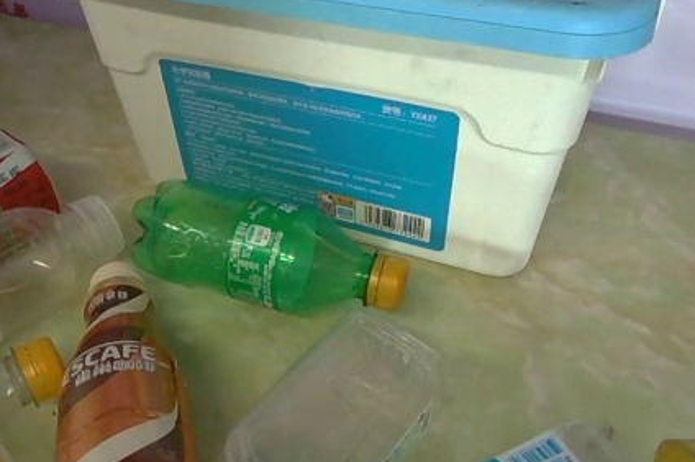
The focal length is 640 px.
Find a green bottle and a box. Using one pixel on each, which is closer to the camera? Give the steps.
Green bottle: at (277, 254), depth ≈ 34.1 cm
Box: at (369, 41), depth ≈ 30.7 cm
Depths: 30.7 < 34.1
Answer: box
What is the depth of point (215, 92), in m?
0.377
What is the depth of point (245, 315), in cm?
37.8
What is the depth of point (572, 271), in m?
0.398
